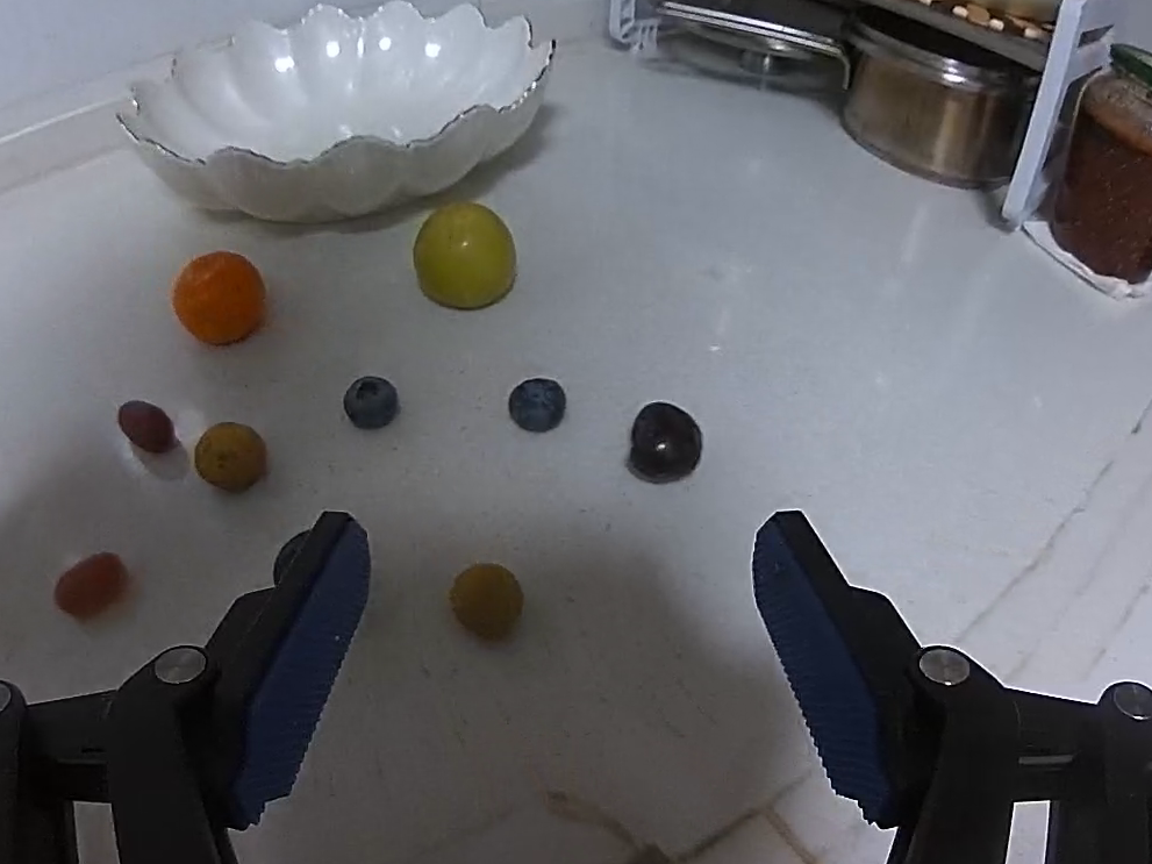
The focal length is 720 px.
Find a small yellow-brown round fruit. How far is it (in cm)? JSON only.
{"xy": [231, 455], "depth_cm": 24.0}
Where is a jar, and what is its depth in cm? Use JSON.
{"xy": [1142, 150], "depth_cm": 32.4}
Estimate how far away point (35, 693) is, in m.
0.172
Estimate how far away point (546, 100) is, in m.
0.542
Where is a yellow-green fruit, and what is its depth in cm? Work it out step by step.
Position in the image: (464, 245)
Edge pixels: (464, 202), (464, 308)
Span in pixels = 308 - 202 = 106 px
Physical span ≈ 4.8 cm
Distance = focal length · physical span / span in pixels = 720 · 4.8 / 106 = 32.6 cm
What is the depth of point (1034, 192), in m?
0.392
